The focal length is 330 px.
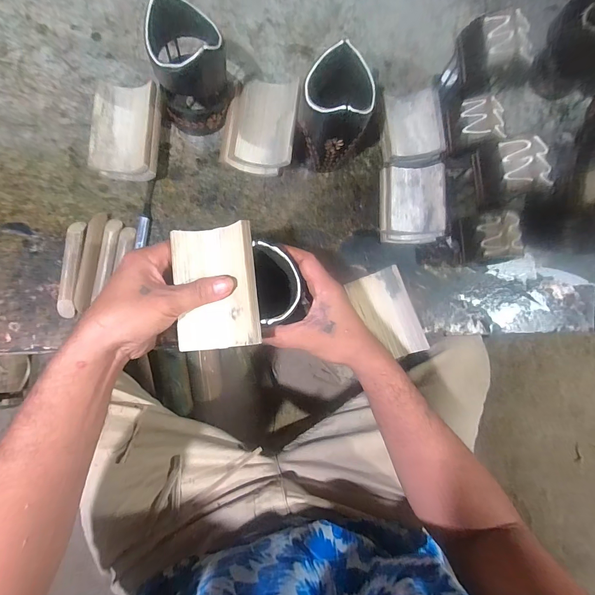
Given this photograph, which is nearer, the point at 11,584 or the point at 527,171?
the point at 11,584

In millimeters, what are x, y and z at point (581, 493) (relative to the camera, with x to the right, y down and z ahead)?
(769, 535, 915)

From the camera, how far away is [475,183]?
0.402 m

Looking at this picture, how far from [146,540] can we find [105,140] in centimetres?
50.4

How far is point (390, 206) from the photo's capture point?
0.427 m

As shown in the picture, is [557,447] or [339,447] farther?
[557,447]

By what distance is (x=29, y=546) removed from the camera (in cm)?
22.6

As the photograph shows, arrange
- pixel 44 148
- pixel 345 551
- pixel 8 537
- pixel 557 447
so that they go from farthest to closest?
1. pixel 557 447
2. pixel 44 148
3. pixel 345 551
4. pixel 8 537

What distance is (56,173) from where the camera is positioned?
0.413 m

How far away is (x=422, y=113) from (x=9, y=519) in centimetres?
58.5

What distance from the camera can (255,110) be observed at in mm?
432

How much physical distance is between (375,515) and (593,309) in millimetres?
421

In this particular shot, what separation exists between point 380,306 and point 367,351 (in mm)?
123

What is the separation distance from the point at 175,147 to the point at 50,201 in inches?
6.75

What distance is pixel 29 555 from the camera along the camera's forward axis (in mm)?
226

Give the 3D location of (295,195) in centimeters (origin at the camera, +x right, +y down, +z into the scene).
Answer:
(-0.4, -13.7, 45.1)

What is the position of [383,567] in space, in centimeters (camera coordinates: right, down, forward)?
(7.8, 24.8, 29.9)

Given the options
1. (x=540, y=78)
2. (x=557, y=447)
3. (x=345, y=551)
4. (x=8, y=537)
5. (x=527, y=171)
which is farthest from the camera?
(x=557, y=447)

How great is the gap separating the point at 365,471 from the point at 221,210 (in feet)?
1.342

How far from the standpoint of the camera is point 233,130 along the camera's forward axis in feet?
1.386

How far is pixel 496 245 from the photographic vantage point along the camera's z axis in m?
0.411

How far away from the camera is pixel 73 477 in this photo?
258 millimetres

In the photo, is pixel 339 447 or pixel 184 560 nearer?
pixel 184 560
